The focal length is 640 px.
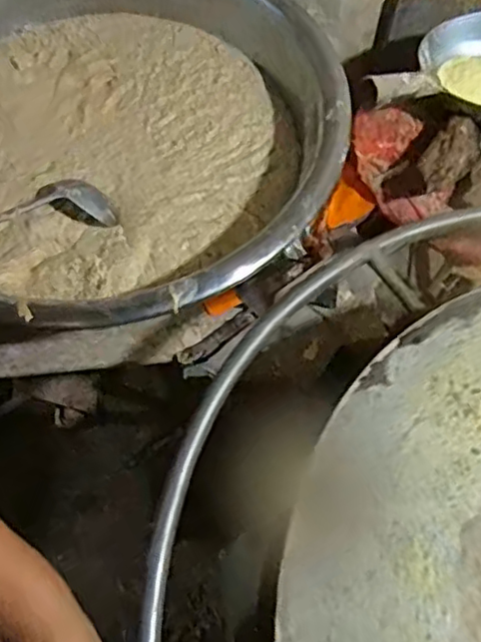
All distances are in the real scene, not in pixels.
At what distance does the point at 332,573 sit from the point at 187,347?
0.35 m

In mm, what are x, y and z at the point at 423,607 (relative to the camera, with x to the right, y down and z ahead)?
(125, 196, 491)

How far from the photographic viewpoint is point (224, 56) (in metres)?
0.88

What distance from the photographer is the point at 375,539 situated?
50.7cm

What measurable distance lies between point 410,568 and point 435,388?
0.464 ft

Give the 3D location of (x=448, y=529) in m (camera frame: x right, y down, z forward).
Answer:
(0.151, 0.150, 0.513)

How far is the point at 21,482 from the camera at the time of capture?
134.5 centimetres

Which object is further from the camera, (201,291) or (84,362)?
(84,362)

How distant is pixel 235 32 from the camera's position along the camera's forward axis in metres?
0.93

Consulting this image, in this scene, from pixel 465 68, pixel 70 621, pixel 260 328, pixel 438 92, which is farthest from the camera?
pixel 465 68

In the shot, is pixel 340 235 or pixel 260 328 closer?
pixel 260 328

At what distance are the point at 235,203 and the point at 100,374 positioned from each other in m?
0.39

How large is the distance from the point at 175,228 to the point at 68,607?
1.431 ft

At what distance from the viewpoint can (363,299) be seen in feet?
2.69

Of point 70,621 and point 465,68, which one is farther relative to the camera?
point 465,68

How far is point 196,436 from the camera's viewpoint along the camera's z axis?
55.7 centimetres

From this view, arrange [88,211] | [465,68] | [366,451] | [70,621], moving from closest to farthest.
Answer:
[70,621] → [366,451] → [88,211] → [465,68]

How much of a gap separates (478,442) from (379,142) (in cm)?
47.0

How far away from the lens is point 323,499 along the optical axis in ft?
1.70

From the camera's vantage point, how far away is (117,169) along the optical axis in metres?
0.79

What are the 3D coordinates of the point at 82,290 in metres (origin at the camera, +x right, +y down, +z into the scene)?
(-0.180, -0.037, 0.709)

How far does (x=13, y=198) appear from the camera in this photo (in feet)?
2.45

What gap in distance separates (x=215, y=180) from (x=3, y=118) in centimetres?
29.9
